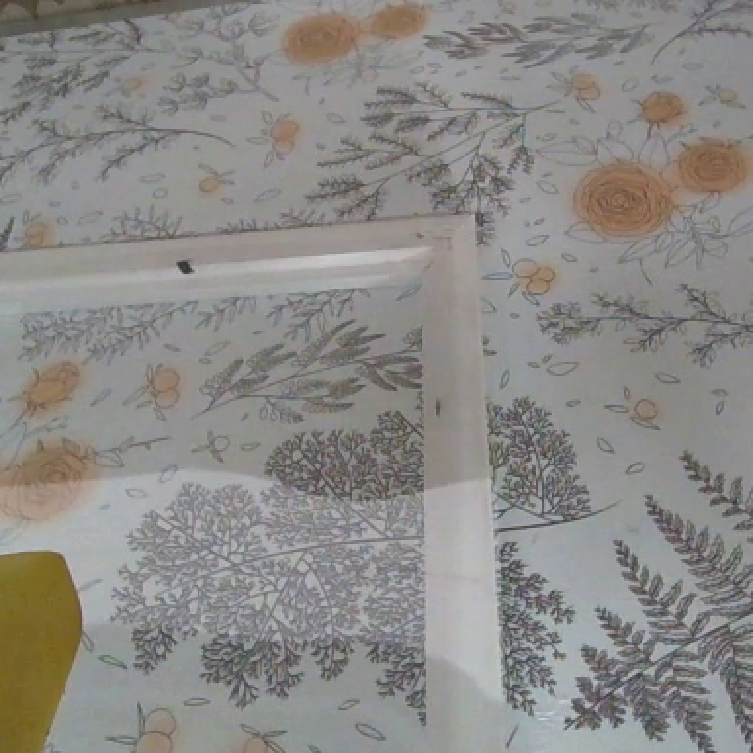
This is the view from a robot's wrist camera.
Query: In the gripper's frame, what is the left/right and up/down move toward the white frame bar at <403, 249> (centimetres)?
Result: 1.6 centimetres left and 4.3 centimetres down.
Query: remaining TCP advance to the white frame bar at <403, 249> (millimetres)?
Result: 218 millimetres.
